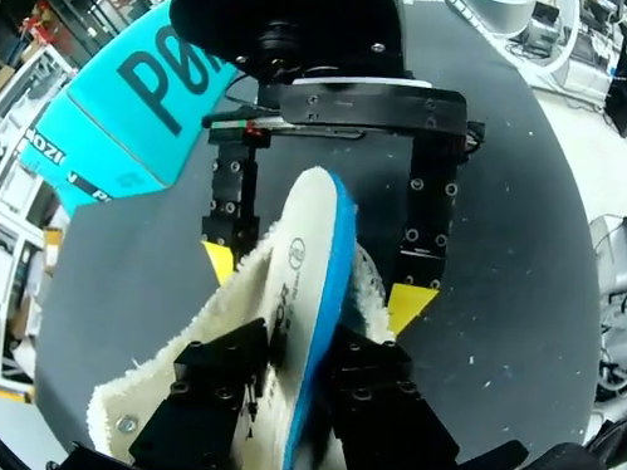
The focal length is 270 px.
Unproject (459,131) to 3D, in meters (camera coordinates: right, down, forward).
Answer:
(0.054, -0.037, 0.082)

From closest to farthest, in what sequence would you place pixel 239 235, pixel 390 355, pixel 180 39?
pixel 390 355 < pixel 239 235 < pixel 180 39

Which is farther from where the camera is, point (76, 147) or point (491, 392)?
point (76, 147)

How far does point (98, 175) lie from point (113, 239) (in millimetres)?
75

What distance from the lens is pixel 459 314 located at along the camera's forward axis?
12.9 cm

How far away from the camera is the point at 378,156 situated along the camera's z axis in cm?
18.6

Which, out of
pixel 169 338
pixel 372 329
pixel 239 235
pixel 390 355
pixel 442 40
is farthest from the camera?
pixel 442 40

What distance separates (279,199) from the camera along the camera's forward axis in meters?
0.19

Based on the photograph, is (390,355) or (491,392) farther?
(491,392)

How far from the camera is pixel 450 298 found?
13.4 centimetres

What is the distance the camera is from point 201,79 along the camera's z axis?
0.26 meters

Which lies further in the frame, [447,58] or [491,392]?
[447,58]

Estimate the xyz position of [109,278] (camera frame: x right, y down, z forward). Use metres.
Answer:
(-0.204, 0.046, 0.209)

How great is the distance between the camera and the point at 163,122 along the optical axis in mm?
216

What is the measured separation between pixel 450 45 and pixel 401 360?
1.125ft

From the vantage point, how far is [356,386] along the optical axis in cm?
6.9

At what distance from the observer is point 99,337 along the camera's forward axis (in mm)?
182

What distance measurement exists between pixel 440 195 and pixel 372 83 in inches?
1.94

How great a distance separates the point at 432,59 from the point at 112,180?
0.38m

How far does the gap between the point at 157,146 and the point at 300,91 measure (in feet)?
0.63

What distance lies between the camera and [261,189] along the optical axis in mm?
200

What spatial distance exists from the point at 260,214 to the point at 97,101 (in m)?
0.18

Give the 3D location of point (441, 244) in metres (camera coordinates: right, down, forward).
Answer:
(0.050, 0.004, 0.095)
